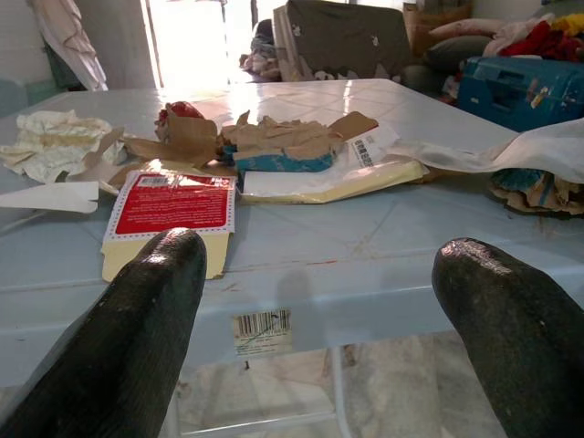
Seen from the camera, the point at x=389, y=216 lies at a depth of 0.29 m.
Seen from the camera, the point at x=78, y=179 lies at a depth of 0.31 m.
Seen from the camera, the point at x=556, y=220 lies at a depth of 0.28 m.
